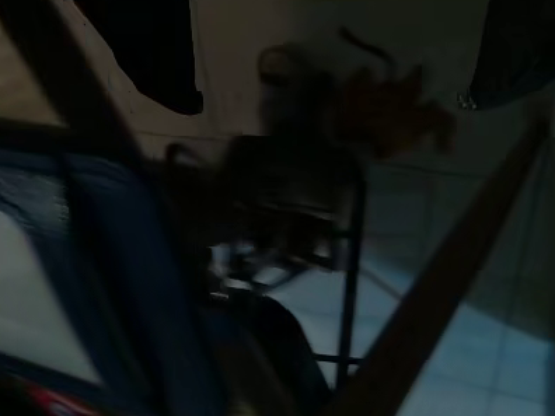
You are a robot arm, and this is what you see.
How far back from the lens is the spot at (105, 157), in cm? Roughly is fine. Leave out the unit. 9
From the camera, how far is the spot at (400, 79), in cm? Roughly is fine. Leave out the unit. 88
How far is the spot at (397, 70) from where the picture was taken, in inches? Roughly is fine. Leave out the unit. 34
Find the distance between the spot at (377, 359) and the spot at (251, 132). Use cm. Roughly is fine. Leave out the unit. 64
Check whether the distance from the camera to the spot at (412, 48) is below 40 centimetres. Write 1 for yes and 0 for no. 0
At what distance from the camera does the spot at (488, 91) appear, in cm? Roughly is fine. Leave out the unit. 10
